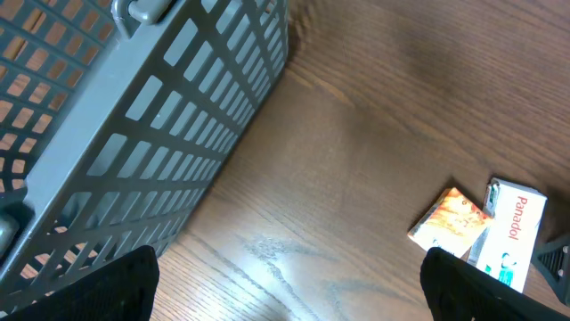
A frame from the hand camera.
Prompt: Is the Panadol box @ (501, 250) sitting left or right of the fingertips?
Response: Right.

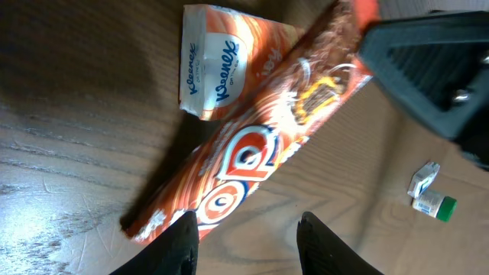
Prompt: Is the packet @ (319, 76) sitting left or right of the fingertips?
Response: Right.

